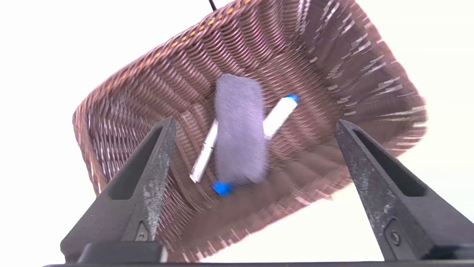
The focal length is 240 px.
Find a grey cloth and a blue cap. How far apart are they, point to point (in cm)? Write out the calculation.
Grey cloth: pixel (241, 149), depth: about 28.9 cm
Blue cap: pixel (223, 188), depth: about 29.6 cm
Gap across the image: about 5.3 cm
Depth gap = 29.6 - 28.9 = 0.7 cm
Total distance = sqrt(gap across the image^2 + depth gap^2) = sqrt(5.3^2 + 0.7^2) = 5.3 cm
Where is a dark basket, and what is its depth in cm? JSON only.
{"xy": [305, 45], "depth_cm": 29.9}
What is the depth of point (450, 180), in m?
0.27
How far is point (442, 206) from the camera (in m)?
0.07
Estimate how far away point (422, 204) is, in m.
0.07
